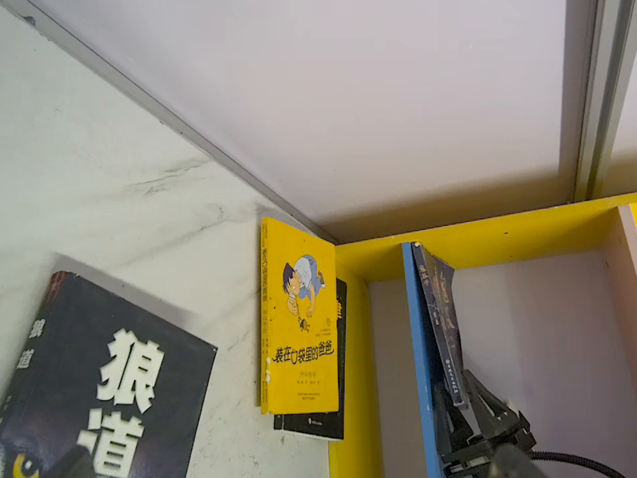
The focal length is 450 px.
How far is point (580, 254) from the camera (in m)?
0.72
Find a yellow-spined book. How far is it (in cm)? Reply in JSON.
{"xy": [299, 259], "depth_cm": 57.9}
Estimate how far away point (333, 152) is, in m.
0.57
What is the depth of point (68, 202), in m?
0.32
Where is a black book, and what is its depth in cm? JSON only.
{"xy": [432, 269], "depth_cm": 66.9}
